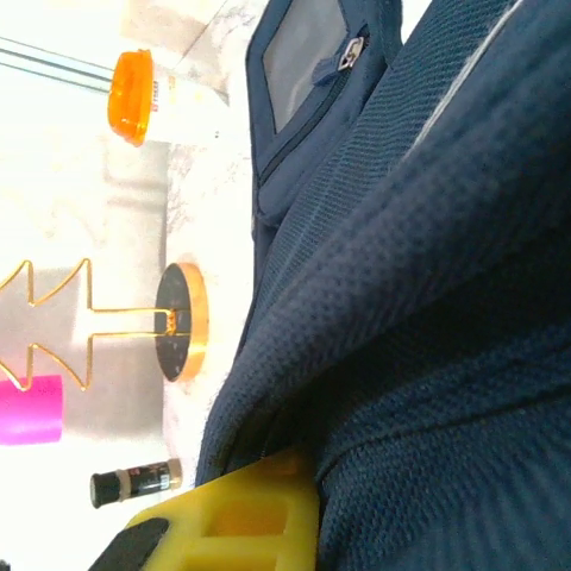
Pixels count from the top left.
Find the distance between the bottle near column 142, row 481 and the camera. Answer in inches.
23.2 inches
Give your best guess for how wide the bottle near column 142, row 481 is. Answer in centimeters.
3.6 centimeters
